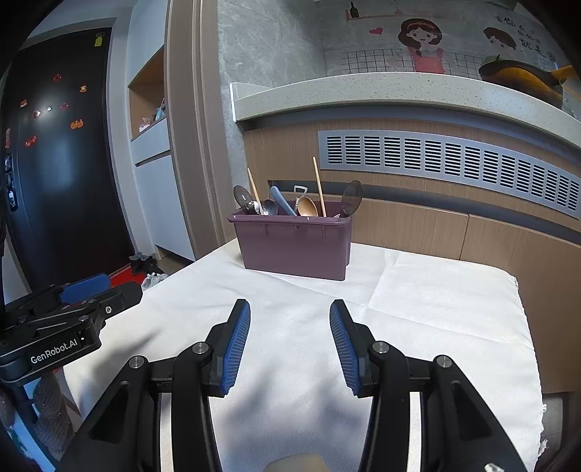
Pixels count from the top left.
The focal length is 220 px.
Give me the range from the camera to the point at (x=117, y=214). Reply in plain English.
The point at (x=117, y=214) lies at roughly 54.1 inches from the camera.
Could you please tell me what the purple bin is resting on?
The purple bin is resting on the white-covered table.
What's the range from the camera to the point at (x=202, y=279)? Reply in plain English.
The distance from the camera to the point at (x=202, y=279) comes out to 14.7 inches.
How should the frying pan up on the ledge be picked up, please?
Hold it firmly by its handle.
Which has the lower depth value, the point at (x=281, y=105) or the point at (x=481, y=276)? Reply in plain English.
Between the point at (x=281, y=105) and the point at (x=481, y=276), the one that comes first in depth is the point at (x=481, y=276).
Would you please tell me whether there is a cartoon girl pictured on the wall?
Yes, there is.
